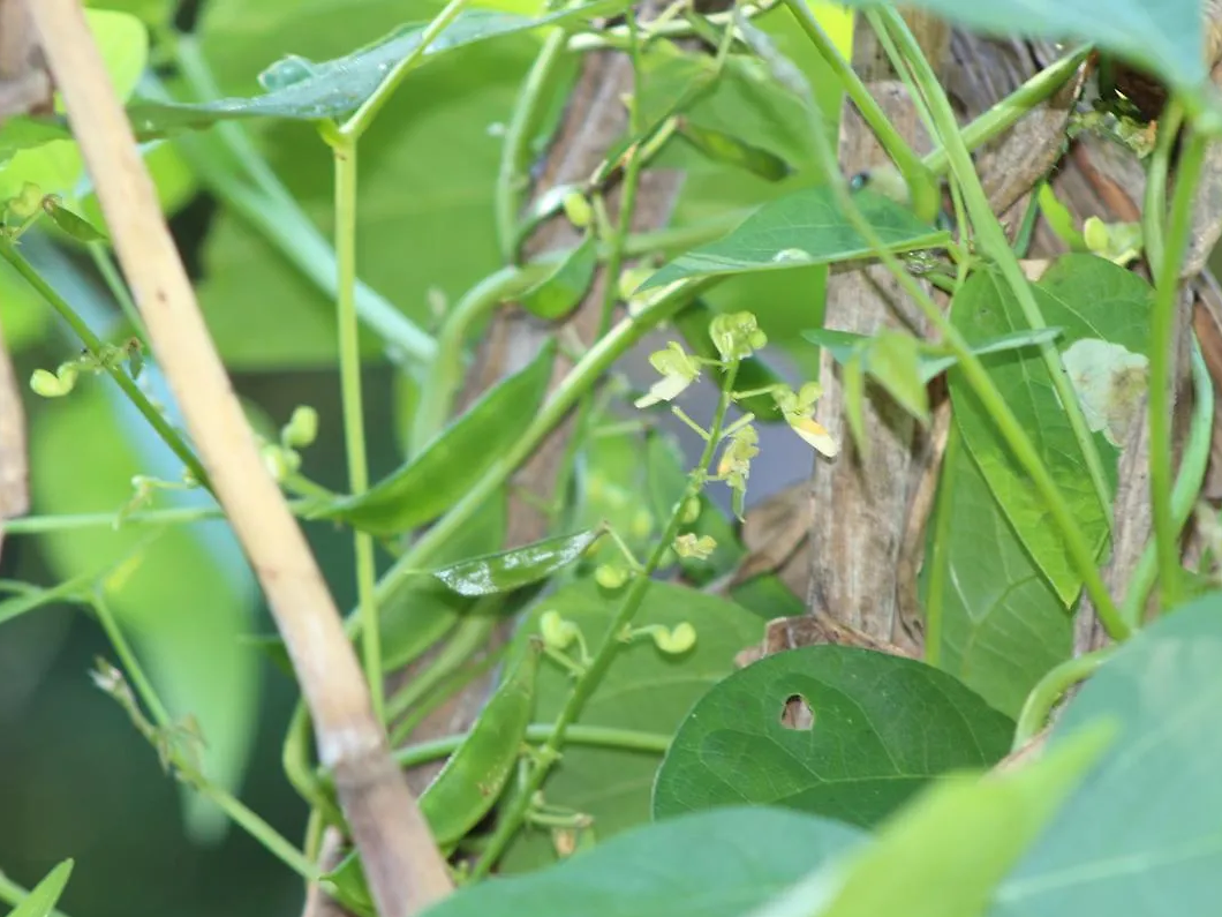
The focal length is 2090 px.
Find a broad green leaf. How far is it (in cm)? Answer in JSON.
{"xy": [155, 574], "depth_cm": 49.5}
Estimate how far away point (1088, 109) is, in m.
0.319
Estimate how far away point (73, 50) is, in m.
0.234
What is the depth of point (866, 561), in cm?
32.7
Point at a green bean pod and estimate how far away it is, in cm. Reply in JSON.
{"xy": [460, 782], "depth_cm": 33.7}
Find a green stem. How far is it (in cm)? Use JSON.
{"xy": [354, 410], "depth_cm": 35.1}
